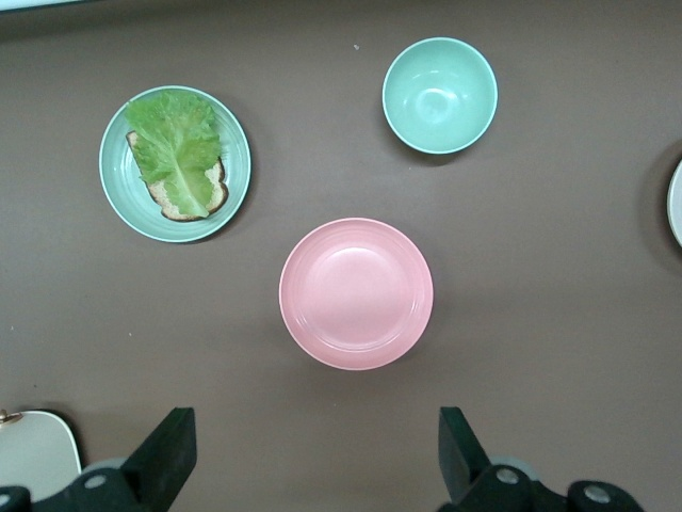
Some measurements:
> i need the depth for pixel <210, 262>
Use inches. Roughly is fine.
About 22 in.
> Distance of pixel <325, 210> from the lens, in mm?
About 553 mm.
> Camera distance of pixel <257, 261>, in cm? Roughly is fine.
About 56 cm.
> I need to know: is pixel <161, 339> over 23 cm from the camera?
Yes.
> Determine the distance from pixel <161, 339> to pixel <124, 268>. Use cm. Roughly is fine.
About 11 cm.
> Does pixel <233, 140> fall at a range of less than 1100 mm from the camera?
Yes.
